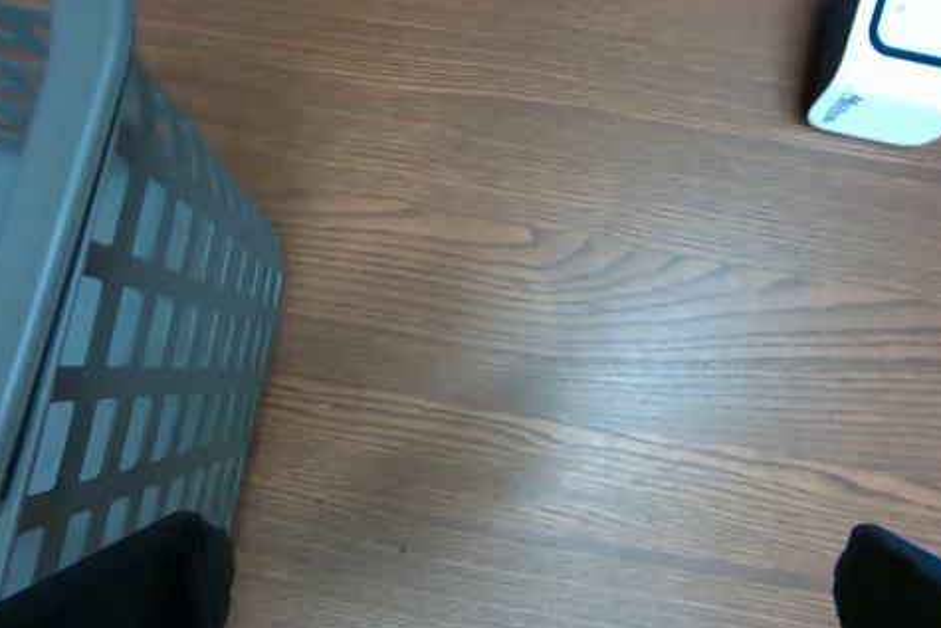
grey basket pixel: column 10, row 264
